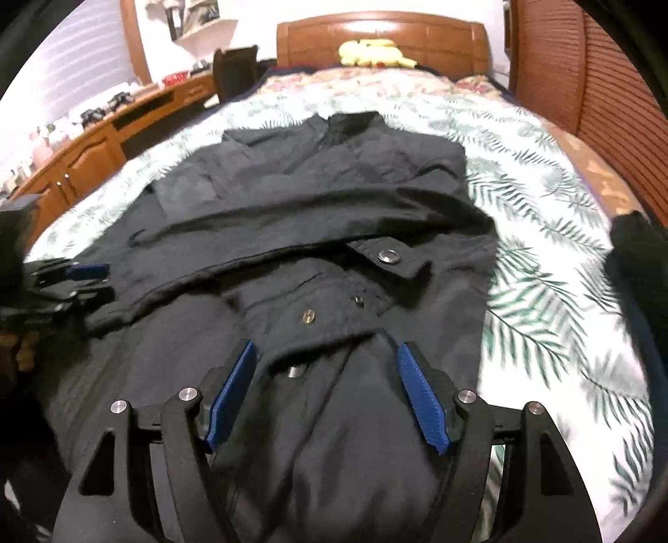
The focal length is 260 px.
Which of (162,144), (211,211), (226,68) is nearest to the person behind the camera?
(211,211)

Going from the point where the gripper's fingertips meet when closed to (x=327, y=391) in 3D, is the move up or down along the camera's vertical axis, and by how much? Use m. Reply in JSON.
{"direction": "down", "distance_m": 0.023}

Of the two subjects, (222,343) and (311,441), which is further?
(222,343)

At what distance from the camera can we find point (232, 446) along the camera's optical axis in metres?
0.100

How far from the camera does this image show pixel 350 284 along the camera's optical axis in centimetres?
18.2

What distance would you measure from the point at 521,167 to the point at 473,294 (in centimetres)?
32.1

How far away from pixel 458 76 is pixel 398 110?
3.697 ft

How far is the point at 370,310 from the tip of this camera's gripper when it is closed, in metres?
0.052

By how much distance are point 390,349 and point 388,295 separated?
0.046 metres

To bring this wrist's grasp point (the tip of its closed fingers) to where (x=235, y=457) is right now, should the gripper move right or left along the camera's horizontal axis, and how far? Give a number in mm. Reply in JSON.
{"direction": "left", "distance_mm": 44}

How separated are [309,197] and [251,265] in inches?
3.06

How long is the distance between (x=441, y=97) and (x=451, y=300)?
2.855ft

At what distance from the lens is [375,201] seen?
0.204 m

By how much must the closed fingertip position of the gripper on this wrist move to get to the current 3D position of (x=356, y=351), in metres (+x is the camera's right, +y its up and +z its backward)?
(0.016, -0.006, -0.015)

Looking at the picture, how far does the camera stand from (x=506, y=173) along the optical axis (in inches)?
11.96

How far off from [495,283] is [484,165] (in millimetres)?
248

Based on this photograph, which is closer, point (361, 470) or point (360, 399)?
point (361, 470)

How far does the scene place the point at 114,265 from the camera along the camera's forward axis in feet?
0.750

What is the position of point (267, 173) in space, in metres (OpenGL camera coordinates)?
(-0.083, 0.147, -0.336)

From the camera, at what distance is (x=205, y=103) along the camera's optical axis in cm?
137.8

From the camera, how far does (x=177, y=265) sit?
0.631 ft

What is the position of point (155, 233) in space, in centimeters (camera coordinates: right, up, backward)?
(-18.9, 4.9, -23.5)

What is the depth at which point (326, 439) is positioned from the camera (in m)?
0.102

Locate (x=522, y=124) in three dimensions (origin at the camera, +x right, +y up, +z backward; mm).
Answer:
(451, 352, -379)

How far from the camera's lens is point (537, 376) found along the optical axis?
124mm

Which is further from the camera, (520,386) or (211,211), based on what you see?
(211,211)

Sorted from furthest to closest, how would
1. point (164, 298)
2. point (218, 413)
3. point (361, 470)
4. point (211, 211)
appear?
point (211, 211) > point (164, 298) > point (361, 470) > point (218, 413)
